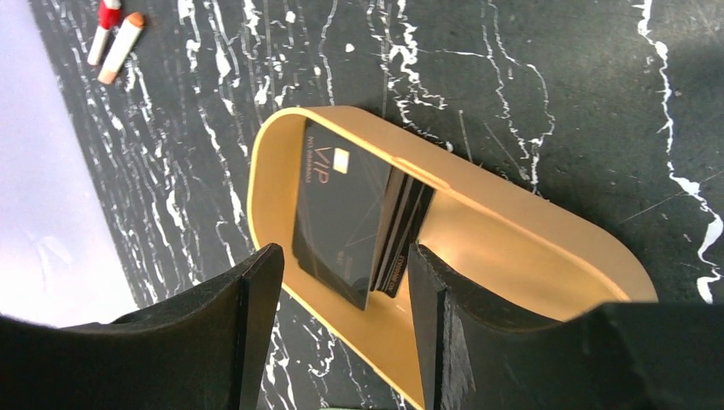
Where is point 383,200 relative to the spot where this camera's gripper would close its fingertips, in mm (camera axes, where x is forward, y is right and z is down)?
(21, 18, -22)

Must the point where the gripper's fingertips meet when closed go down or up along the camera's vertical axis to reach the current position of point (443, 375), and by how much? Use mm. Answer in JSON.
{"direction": "down", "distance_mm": 22}

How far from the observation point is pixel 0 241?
504 mm

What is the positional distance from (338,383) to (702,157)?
0.25 metres

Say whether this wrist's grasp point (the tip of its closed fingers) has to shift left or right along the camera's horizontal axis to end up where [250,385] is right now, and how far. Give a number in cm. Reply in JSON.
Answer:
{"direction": "left", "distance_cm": 2.4}

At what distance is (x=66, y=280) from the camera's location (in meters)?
0.55

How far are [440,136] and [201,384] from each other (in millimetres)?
139

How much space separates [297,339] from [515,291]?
0.19 m

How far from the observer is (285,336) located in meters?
0.31

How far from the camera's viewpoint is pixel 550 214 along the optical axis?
0.426 feet

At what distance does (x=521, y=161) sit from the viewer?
0.498 ft

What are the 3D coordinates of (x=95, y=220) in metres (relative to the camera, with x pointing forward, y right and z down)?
(0.585, -0.427, 0.019)

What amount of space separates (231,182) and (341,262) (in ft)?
0.48

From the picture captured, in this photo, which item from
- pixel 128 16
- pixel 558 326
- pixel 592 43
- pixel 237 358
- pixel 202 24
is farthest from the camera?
pixel 128 16

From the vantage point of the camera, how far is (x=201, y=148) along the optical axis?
31.7cm

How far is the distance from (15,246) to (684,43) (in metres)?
0.72

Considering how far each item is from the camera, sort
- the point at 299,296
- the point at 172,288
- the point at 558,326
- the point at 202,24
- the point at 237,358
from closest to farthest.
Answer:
1. the point at 558,326
2. the point at 237,358
3. the point at 299,296
4. the point at 202,24
5. the point at 172,288

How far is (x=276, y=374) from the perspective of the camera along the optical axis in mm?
337

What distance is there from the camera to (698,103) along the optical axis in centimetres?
11.4

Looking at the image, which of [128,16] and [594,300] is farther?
[128,16]

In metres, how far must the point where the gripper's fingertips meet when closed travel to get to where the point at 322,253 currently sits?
0.06

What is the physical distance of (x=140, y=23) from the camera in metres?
0.32

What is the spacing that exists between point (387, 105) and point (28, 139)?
0.61 m

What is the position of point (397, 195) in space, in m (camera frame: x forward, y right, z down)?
(0.172, 0.016, -0.006)

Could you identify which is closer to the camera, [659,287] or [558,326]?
[558,326]

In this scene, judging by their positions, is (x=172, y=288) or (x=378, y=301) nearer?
(x=378, y=301)

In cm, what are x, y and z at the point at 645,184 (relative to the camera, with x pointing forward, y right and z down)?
(12.7, 9.8, -0.9)
